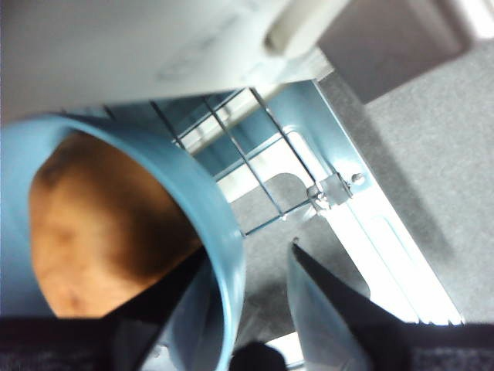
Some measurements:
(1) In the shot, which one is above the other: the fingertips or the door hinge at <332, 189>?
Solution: The door hinge at <332, 189>.
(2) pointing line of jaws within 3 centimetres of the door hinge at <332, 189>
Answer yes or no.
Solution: No.
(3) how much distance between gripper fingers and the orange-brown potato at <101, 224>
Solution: 5.5 centimetres.
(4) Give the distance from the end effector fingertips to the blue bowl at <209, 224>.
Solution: 3.5 centimetres.
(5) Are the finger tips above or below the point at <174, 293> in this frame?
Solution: Above.
